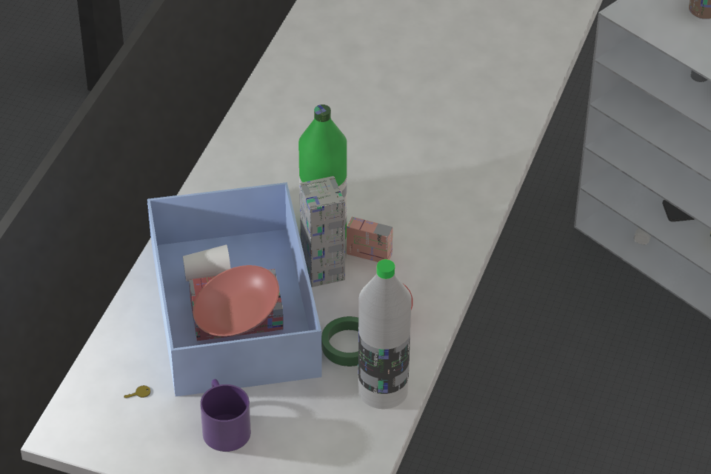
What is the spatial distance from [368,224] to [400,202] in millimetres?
166

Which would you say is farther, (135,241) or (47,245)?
(135,241)

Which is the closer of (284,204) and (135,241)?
(284,204)

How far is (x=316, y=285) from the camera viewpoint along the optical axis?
3.67 metres

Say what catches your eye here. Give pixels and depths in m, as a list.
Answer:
- mug [225,417]: 3.439 m
- box [323,230]: 3.572 m

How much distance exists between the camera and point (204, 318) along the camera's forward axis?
3.51m

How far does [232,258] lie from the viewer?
371.5cm

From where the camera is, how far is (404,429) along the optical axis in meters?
3.43

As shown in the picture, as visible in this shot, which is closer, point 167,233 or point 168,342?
point 168,342

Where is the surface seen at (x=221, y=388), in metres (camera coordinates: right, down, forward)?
(-0.228, 0.258, 3.396)

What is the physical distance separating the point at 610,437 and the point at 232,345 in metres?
1.42

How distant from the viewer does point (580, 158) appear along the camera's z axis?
522.8cm

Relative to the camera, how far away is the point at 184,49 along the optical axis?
4216 mm

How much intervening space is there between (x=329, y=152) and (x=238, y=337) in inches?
14.51

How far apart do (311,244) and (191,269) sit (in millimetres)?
222

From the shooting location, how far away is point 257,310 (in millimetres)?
3502

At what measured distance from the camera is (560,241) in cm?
500.7

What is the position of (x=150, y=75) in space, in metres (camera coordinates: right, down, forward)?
(-0.418, -0.329, 4.065)
